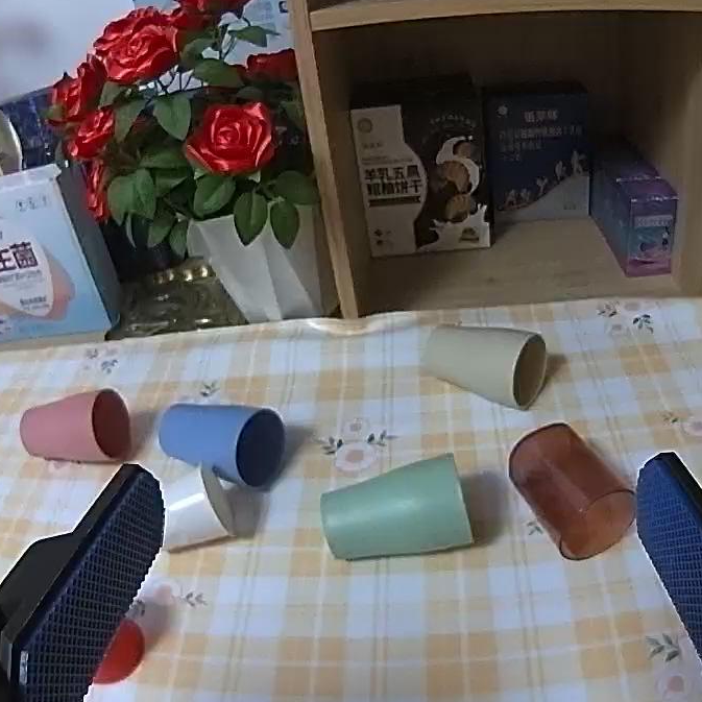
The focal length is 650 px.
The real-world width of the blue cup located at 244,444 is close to 58 millimetres.
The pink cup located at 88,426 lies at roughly 544 millimetres from the camera.
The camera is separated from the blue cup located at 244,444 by 534 millimetres.
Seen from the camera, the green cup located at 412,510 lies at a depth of 440 millimetres.
